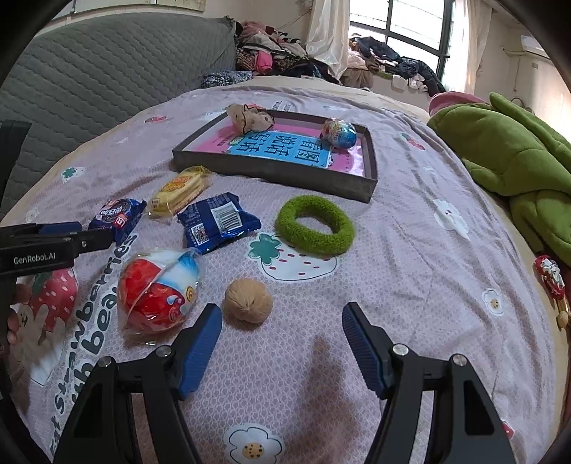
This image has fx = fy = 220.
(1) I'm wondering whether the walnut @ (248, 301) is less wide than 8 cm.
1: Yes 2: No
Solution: 1
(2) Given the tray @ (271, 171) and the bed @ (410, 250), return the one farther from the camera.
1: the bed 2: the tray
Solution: 2
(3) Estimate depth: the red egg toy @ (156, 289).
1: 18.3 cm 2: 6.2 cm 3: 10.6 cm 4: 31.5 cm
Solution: 3
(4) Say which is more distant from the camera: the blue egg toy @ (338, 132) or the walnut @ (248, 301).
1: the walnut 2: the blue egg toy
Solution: 2
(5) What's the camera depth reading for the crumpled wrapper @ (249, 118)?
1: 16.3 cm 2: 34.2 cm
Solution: 2
